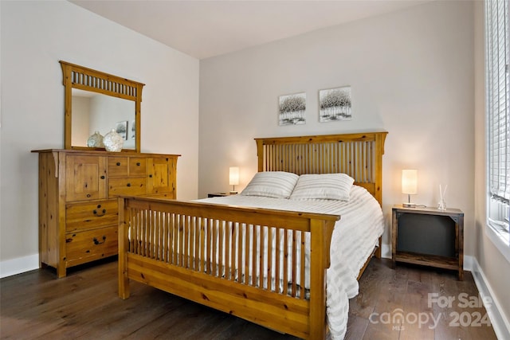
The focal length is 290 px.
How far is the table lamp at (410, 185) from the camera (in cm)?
299.6
